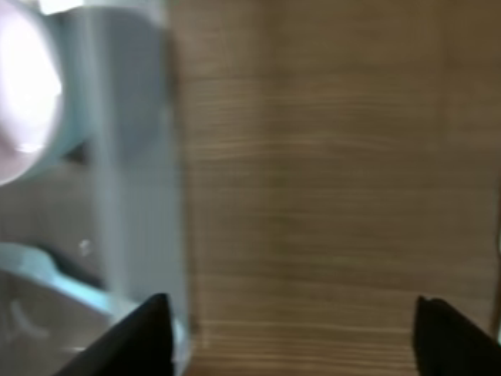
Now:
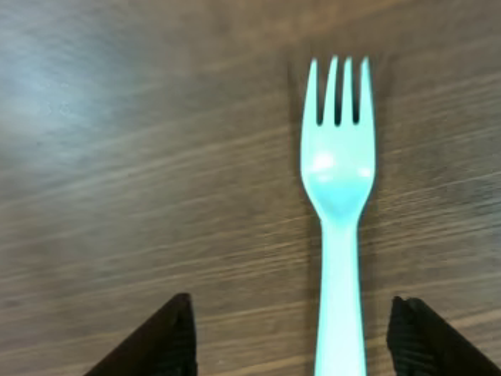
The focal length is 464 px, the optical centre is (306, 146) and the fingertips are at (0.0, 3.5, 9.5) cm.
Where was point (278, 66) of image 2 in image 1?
[495, 176]
